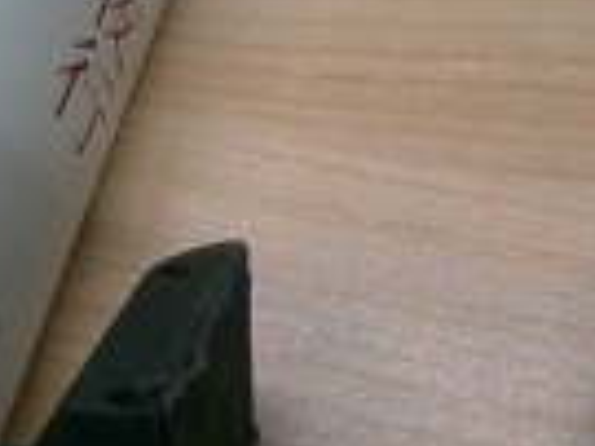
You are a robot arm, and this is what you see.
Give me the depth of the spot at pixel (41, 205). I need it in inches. Around 4.2 inches.
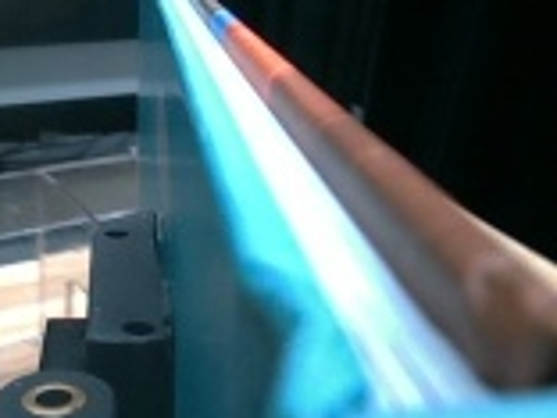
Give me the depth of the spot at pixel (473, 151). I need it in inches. Around 69.8 inches.
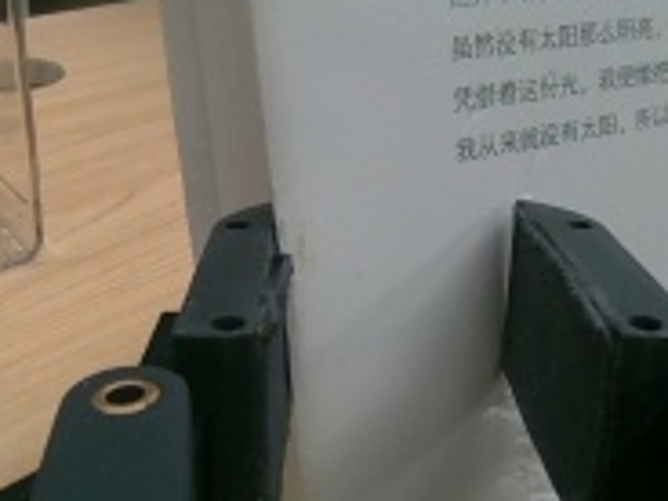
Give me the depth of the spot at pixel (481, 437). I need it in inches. Around 3.9 inches.
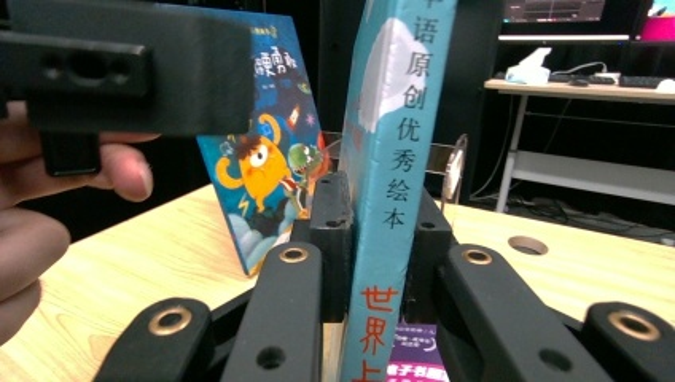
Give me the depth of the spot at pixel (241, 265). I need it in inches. Around 15.6 inches.
